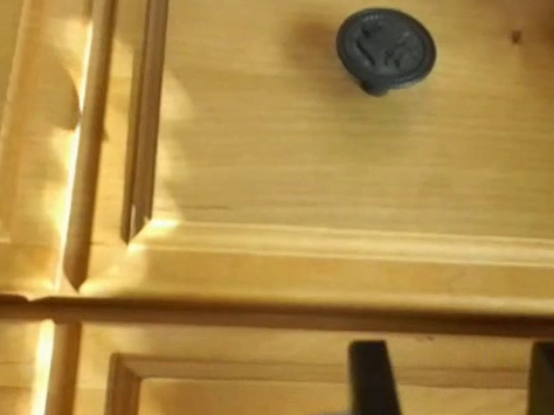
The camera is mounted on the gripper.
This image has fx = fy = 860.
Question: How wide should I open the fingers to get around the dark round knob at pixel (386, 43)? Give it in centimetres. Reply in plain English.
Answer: Width-wise, the dark round knob at pixel (386, 43) comes in at 3 centimetres.

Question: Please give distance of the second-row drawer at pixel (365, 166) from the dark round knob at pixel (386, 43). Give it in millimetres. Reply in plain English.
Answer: The real-world distance between the second-row drawer at pixel (365, 166) and the dark round knob at pixel (386, 43) is approximately 38 millimetres.

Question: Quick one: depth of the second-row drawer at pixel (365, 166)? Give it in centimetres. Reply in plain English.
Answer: From the viewpoint of this photo, the second-row drawer at pixel (365, 166) is 26 centimetres away.

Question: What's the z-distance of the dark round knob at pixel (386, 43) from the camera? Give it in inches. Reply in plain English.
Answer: The distance between the lens and the dark round knob at pixel (386, 43) is 10 inches.

